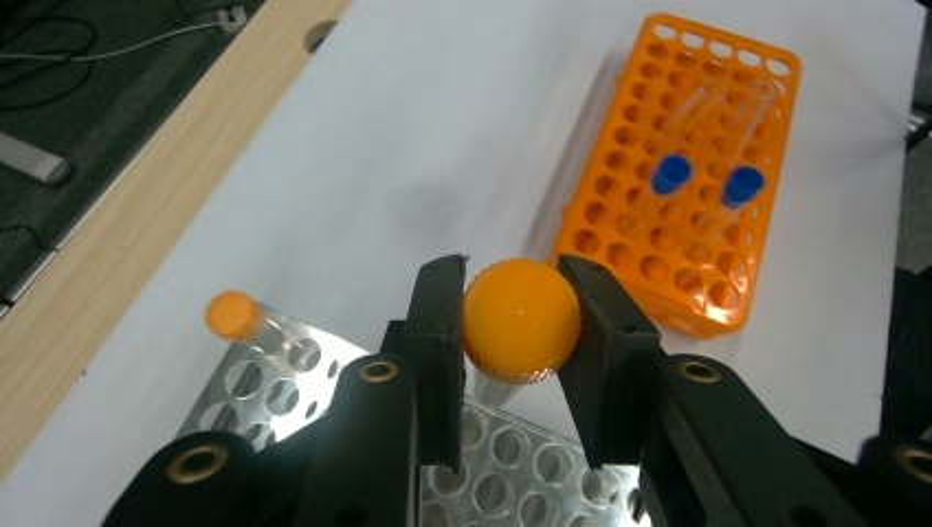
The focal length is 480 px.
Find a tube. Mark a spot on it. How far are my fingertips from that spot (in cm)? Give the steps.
Where the fingertips would meet: pixel (506, 295), depth ≈ 11.4 cm
Tube: pixel (522, 321), depth ≈ 8.5 cm
Forward = object depth - fingertip depth = 8.5 - 11.4 = -2.9 cm
Right of the fingertips ≈ 0.0 cm
Down from the fingertips ≈ 0.3 cm
Total distance = √(forward² + right² + down²) = √((-2.9)² + 0.0² + 0.3²) = 2.9 cm
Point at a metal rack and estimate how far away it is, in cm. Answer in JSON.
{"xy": [506, 451], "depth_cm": 23.7}
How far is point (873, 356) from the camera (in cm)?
32.8
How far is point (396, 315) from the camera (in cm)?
33.7
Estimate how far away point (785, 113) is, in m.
0.346
